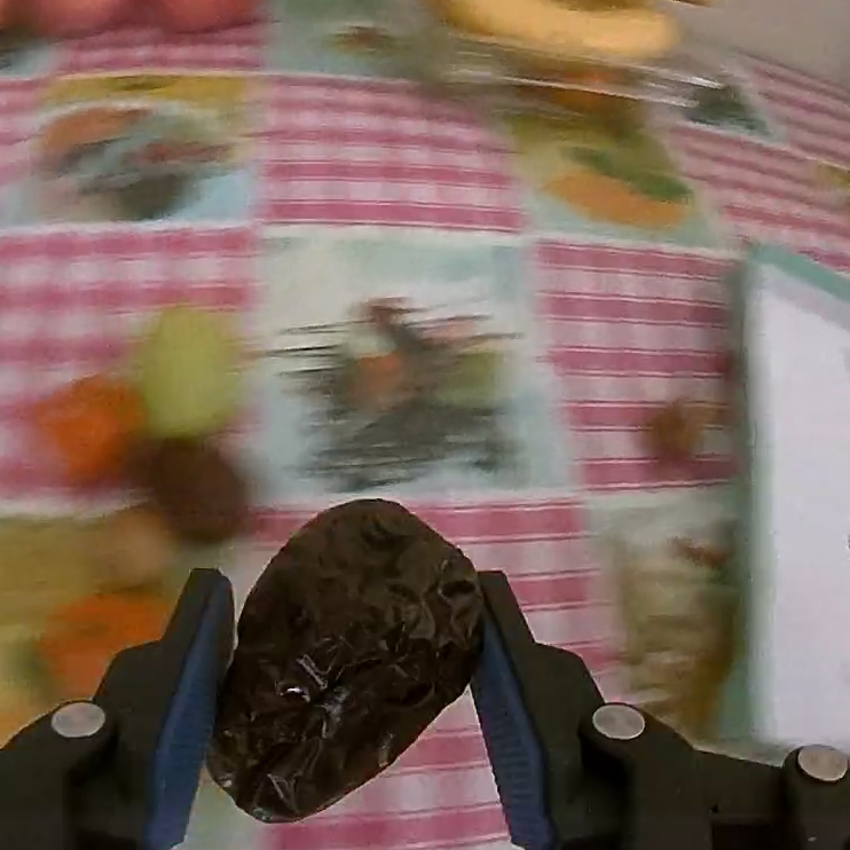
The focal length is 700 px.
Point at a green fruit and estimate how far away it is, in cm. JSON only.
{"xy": [183, 357], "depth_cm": 22.8}
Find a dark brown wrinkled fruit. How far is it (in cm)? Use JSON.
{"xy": [361, 627], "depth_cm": 9.6}
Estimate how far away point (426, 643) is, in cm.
9.6
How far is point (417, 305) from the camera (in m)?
0.288
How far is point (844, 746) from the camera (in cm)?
20.8
